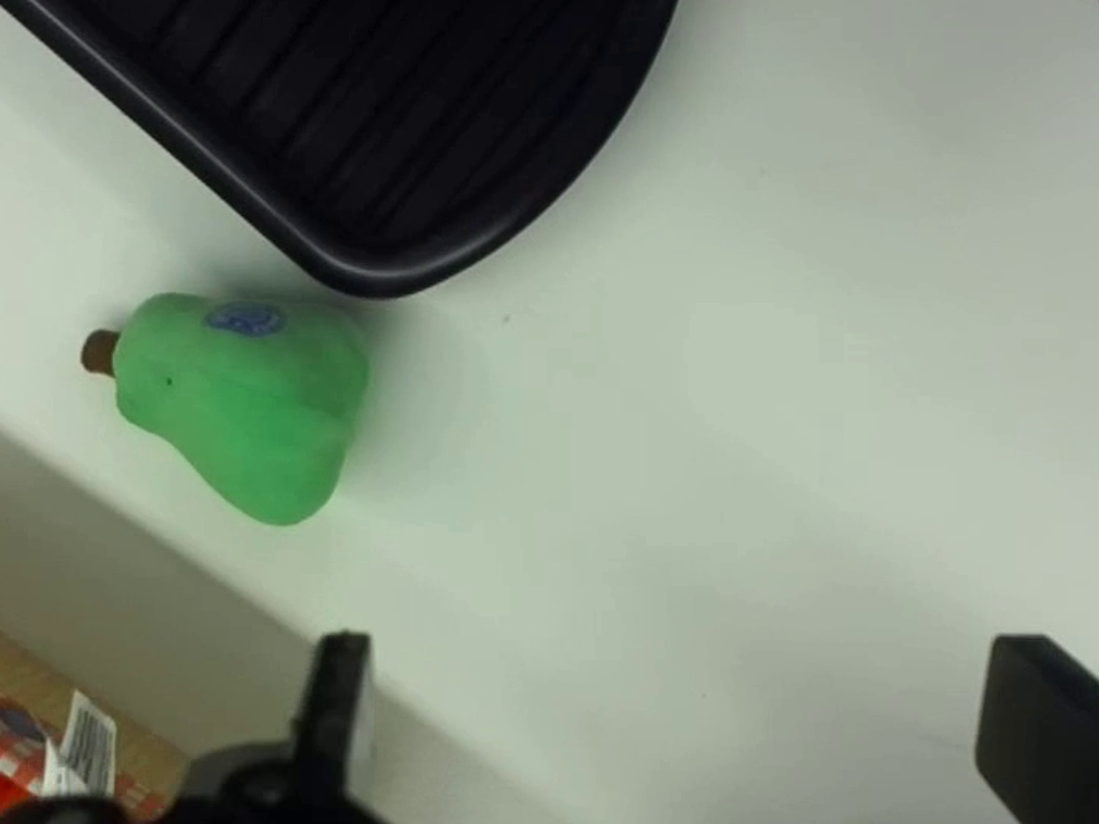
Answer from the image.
| width across the green toy pear | 7.9 centimetres |
| the table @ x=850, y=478 to the green toy pear @ x=246, y=399 straight line | 19.9 centimetres |
| the green toy pear camera distance | 32.9 centimetres |
